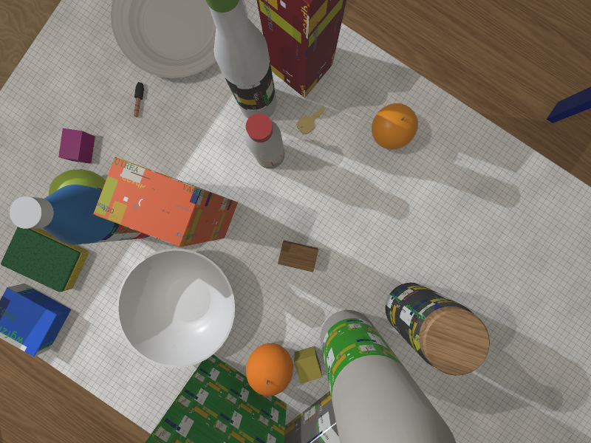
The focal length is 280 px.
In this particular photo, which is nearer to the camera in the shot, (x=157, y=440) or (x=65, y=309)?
(x=157, y=440)

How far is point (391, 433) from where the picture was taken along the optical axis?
20.2cm

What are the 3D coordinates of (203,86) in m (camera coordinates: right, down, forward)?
(-0.148, -0.216, 0.456)

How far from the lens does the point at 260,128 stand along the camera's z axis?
0.323 metres

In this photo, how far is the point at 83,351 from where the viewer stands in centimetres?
45.5

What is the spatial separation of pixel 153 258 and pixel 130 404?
9.82 inches

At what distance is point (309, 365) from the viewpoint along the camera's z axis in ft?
1.371

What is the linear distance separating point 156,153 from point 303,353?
0.392 m

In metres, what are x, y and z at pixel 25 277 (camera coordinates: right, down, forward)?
(-0.434, 0.091, 0.457)

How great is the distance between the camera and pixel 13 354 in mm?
1200

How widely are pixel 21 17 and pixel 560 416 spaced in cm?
110.8

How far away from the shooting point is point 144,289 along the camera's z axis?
1.424ft

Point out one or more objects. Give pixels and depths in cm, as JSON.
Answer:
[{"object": "plug", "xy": [138, 97], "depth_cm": 44.9}, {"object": "block", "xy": [76, 145], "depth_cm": 43.0}, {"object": "key", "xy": [308, 122], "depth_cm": 45.1}]

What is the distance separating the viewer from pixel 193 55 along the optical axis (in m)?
0.451

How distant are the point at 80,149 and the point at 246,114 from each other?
257mm

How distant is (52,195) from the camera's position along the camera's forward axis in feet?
0.968

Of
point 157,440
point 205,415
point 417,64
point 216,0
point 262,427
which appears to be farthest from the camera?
point 417,64

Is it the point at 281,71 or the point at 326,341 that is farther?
the point at 281,71
